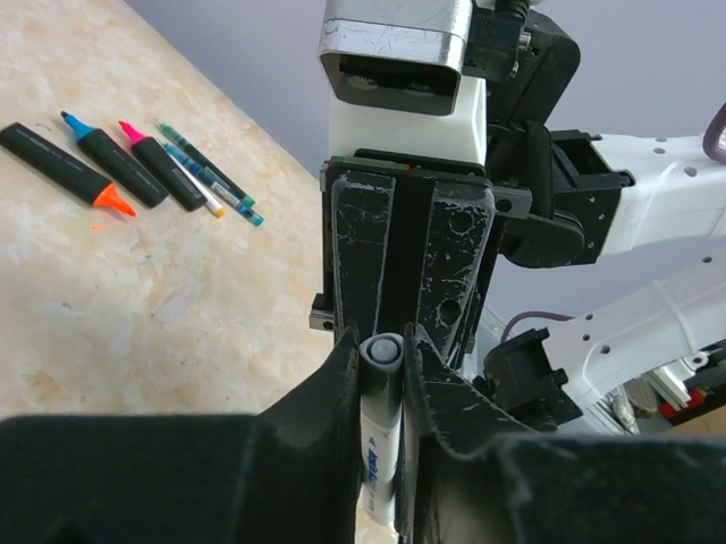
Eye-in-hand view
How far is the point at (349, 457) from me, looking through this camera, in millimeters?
88 millimeters or so.
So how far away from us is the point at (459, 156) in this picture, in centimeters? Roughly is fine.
The camera is 18 centimeters from the point at (459, 156).
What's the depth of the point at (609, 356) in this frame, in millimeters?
I'd say 393 millimeters.
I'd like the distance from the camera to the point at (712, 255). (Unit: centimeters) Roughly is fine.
I'd estimate 38 centimeters.
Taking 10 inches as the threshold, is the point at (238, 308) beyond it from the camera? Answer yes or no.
Yes.
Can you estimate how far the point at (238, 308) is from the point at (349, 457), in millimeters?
roughly 352 millimeters
